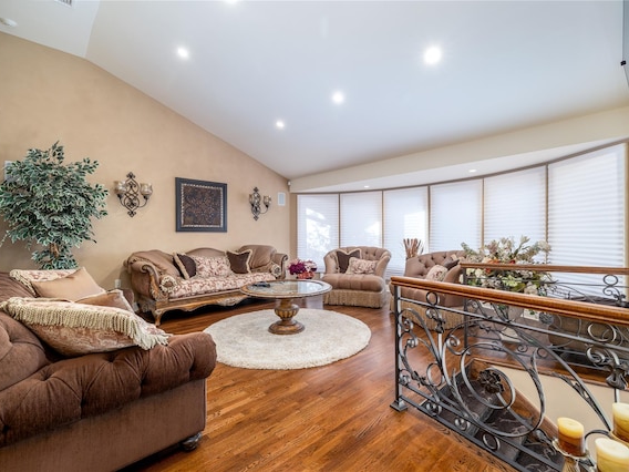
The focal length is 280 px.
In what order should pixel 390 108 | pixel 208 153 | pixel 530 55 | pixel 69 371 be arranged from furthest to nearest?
1. pixel 208 153
2. pixel 390 108
3. pixel 530 55
4. pixel 69 371

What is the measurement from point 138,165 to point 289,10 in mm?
3469

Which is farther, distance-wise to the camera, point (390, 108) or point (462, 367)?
point (390, 108)

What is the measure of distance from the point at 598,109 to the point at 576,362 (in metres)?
2.62

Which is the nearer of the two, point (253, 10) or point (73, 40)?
point (253, 10)

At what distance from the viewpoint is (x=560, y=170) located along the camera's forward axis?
3708mm

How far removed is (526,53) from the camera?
8.26ft

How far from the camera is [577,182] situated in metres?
3.48

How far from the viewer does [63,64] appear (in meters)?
4.07

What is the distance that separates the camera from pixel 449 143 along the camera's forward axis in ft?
13.3

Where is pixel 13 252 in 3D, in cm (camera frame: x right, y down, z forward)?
(-391, 21, 372)

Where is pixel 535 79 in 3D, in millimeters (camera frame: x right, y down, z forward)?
(2206, -1562, 2737)

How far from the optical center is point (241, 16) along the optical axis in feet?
9.47

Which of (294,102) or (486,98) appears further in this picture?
(294,102)

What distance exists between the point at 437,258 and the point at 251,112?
3.78m

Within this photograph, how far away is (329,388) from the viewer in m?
2.26

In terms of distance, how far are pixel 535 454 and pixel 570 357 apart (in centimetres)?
215

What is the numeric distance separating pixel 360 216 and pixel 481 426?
205 inches

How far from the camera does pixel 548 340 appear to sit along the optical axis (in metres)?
3.14

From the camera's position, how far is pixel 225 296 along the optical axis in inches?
181

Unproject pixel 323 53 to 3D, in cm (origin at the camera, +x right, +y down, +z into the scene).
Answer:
(11, -201, 308)

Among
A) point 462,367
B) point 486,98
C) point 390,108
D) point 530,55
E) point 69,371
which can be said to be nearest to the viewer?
point 69,371

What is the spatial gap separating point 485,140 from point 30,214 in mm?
5699
